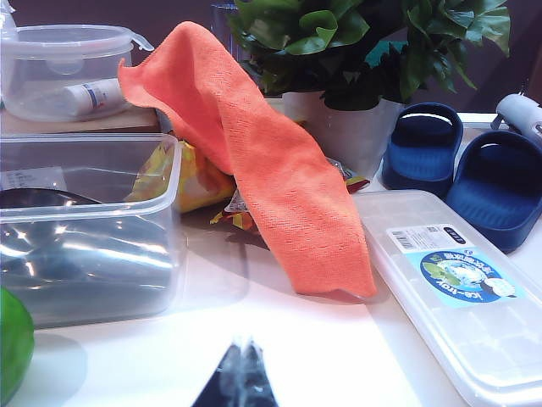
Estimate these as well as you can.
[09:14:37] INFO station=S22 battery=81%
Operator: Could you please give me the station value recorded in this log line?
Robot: S22
Operator: The box wall @ [102, 209] is how far from the camera? I need it in m. Answer in JSON.
Robot: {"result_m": 0.254}
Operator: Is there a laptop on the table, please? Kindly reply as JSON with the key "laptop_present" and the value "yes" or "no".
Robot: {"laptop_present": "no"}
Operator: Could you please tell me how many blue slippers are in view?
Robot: Two slippers
Operator: i need the depth for the potted plant @ [356, 51]
I need it in m. Answer in JSON.
Robot: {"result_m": 0.350}
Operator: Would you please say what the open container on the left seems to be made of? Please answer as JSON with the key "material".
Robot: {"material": "clear plastic"}
